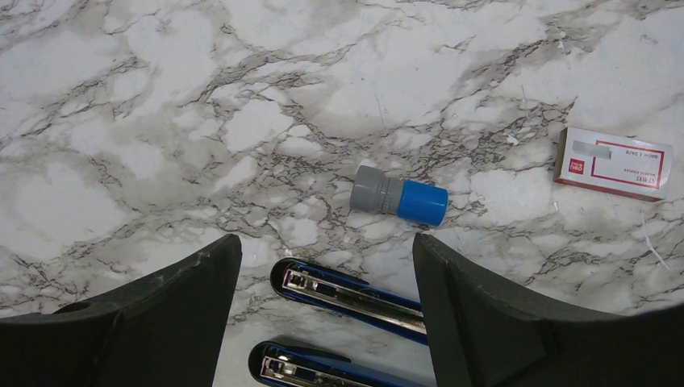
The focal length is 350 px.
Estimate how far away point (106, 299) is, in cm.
8.0
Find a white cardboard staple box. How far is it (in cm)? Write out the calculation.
Position in the image: (606, 163)
Endpoints: (608, 191), (618, 136)
Size in pixels = √((618 - 608)² + (191 - 136)²) = 56 px
True size ≈ 4.0 cm
Depth = focal length · true size / size in pixels = 350 · 4.0 / 56 = 25.0 cm
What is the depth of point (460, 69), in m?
0.274
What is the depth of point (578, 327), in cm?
4.7
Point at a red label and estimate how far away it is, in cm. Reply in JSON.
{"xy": [576, 163], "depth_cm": 24.2}
